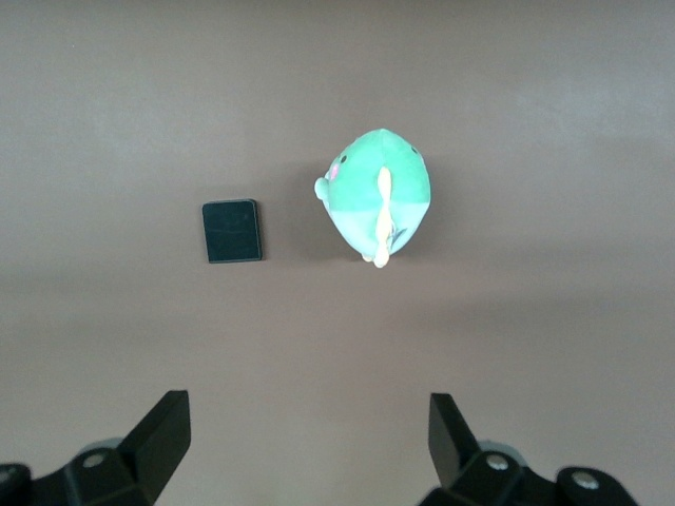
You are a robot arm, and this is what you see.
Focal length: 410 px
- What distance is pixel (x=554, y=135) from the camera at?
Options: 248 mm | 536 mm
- 536 mm
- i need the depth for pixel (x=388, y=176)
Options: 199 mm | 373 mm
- 373 mm
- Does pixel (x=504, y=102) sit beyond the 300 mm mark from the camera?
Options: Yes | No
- Yes
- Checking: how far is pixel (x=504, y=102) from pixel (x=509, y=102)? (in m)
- 0.007 m.
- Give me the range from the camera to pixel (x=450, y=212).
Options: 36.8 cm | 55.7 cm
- 55.7 cm
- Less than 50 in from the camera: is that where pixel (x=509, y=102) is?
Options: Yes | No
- Yes
